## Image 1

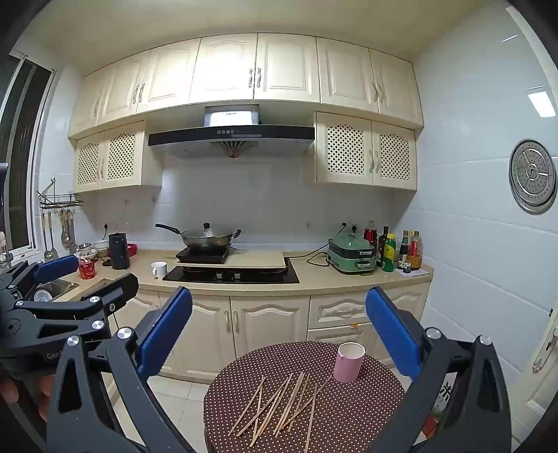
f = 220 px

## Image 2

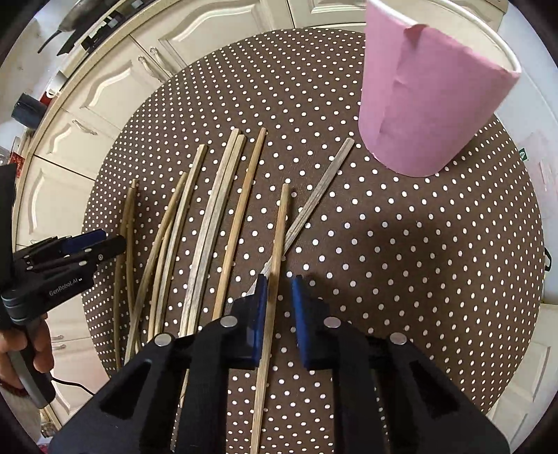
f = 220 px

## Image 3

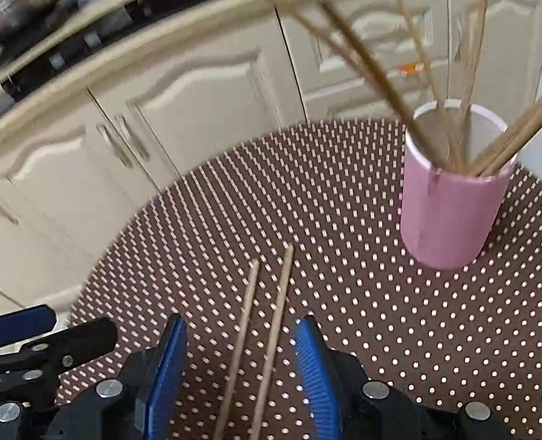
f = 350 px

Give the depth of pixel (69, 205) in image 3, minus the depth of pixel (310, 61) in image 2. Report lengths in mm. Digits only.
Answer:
632
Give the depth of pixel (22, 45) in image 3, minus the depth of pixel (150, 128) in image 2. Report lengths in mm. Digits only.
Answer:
370
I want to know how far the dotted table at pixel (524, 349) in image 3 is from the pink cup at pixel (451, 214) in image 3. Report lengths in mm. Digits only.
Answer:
126
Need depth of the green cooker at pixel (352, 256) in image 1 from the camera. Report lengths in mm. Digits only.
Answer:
1152
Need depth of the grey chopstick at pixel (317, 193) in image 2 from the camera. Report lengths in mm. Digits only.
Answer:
142
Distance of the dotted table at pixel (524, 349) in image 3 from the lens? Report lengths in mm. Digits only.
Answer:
200
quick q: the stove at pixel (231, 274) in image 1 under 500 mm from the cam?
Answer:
No.
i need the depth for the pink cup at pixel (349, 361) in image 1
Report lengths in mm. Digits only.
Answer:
477
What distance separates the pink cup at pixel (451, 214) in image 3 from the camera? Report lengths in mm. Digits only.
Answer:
206
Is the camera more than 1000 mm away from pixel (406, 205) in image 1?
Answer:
Yes.
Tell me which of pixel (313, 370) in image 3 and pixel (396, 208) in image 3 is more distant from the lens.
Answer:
pixel (396, 208) in image 3
